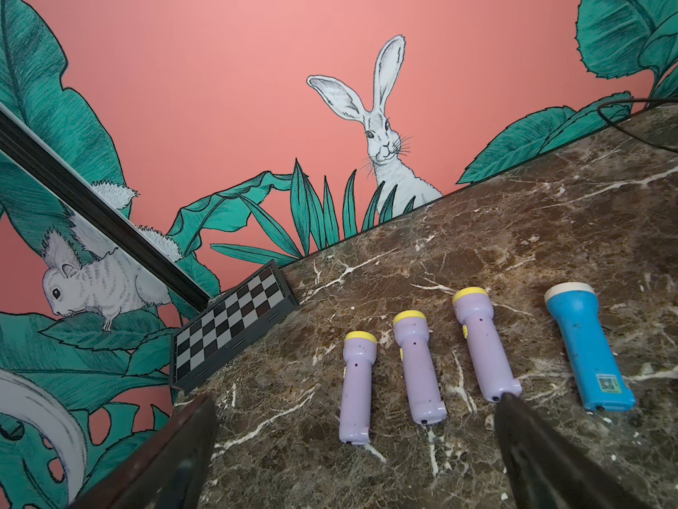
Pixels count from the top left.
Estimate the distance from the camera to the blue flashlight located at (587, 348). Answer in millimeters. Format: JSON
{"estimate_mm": 275}
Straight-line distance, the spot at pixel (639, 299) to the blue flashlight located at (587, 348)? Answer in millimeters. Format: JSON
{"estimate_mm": 107}
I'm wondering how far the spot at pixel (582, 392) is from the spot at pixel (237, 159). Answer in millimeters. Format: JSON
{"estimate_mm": 575}
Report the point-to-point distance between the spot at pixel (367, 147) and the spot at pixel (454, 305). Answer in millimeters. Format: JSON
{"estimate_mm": 317}
